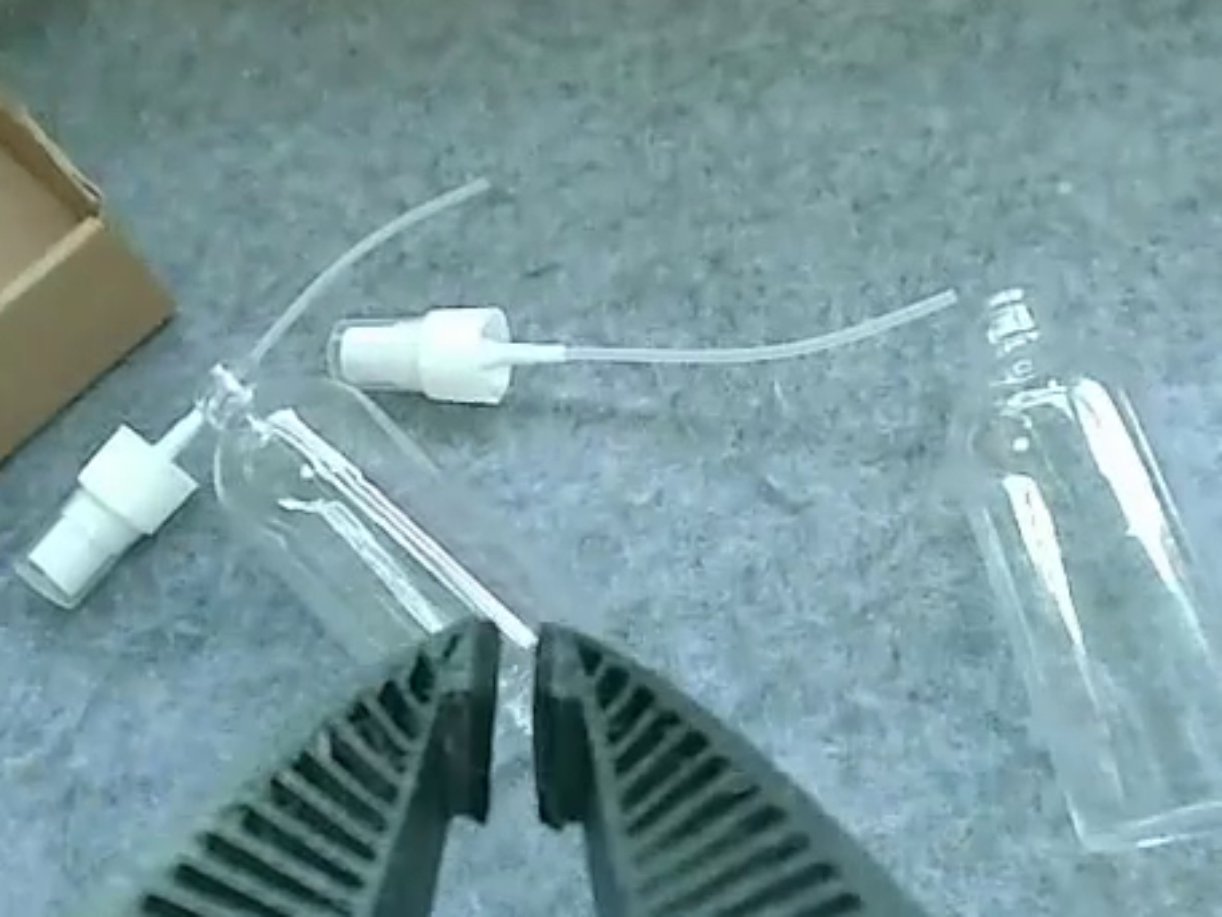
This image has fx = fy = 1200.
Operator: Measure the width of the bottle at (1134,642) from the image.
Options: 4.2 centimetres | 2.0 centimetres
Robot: 4.2 centimetres
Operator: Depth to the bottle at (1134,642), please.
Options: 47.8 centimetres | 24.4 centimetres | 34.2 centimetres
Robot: 24.4 centimetres
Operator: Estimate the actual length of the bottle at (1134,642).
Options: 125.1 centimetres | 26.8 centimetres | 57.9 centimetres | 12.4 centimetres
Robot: 12.4 centimetres
